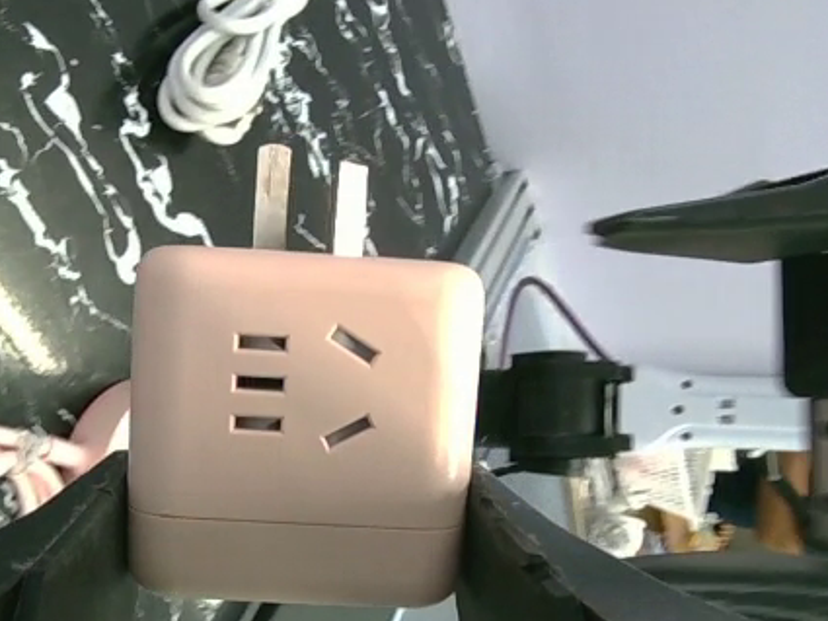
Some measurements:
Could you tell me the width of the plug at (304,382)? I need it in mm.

The real-world width of the plug at (304,382) is close to 54 millimeters.

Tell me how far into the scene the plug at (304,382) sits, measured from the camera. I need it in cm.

The camera sees the plug at (304,382) at a depth of 11.7 centimeters.

